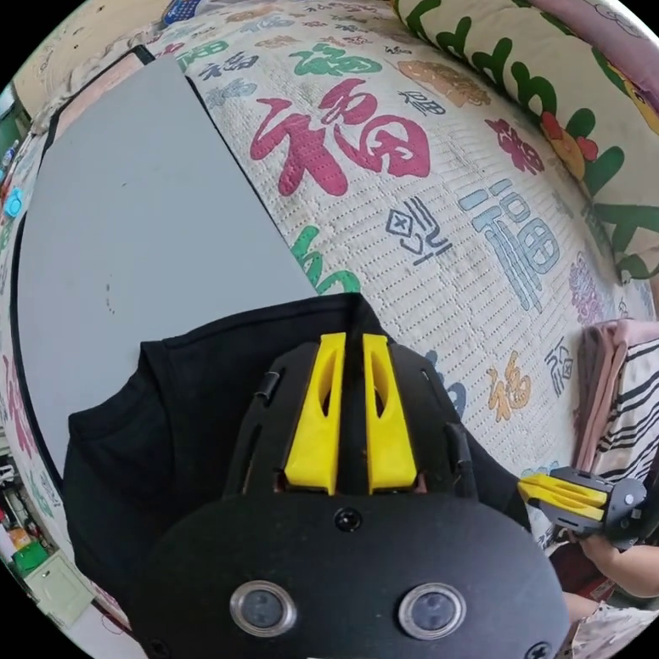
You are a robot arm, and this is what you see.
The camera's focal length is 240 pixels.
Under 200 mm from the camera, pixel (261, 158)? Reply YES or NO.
NO
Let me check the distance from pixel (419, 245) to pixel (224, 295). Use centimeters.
25.0
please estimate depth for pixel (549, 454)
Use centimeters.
27.1
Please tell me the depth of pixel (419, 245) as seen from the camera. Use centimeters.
28.9
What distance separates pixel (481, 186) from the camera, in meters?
0.312
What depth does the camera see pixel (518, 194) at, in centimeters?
31.9
